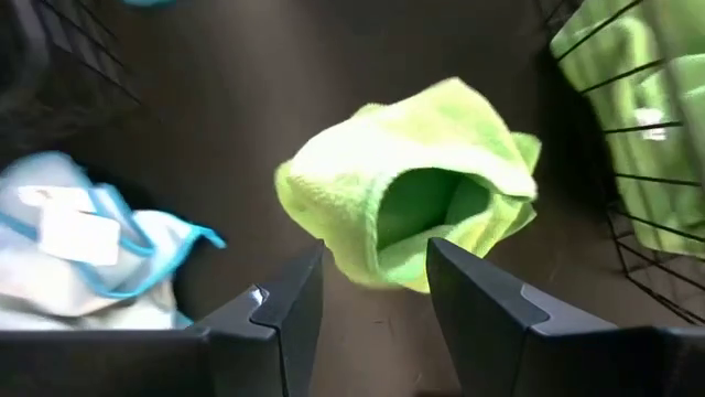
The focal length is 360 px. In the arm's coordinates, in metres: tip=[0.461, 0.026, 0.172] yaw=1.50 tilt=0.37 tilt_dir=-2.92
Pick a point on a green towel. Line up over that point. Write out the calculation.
Green towel: at (632, 104)
Going straight down, the gripper lands at: (388, 218)
Gap right in the image ≈ 0.146 m
Gap up in the image ≈ 0.074 m
Image right, in the arm's axes = (cos(yaw), sin(yaw)) = (cos(1.50), sin(1.50)) = (0.071, 0.997)
Image up, in the arm's axes = (-sin(yaw), cos(yaw)) = (-0.997, 0.071)
Move = gap right × image right + gap up × image up = 0.146 × (0.071, 0.997) + 0.074 × (-0.997, 0.071) = (-0.063, 0.151) m
Target = tip + move = (0.461, 0.026) + (-0.063, 0.151) = (0.398, 0.177) m
Distance to move = √((-0.063)² + 0.151²) = 0.164 m
Lined up before moving (within 0.02 m)? 0.164 ≥ 0.02, so no
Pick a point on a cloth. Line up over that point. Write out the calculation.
Cloth: at (62, 292)
Going straight down, the gripper lands at: (388, 218)
Gap right in the image ≈ -0.221 m
Gap up in the image ≈ -0.050 m
Image right, in the arm's axes = (cos(yaw), sin(yaw)) = (cos(1.50), sin(1.50)) = (0.071, 0.997)
Image up, in the arm's axes = (-sin(yaw), cos(yaw)) = (-0.997, 0.071)
Move = gap right × image right + gap up × image up = -0.221 × (0.071, 0.997) + (-0.050) × (-0.997, 0.071) = (0.034, -0.224) m
Target = tip + move = (0.461, 0.026) + (0.034, -0.224) = (0.495, -0.198) m
Distance to move = √(0.034² + (-0.224)²) = 0.227 m
Lined up before moving (within 0.02 m)? 0.227 ≥ 0.02, so no
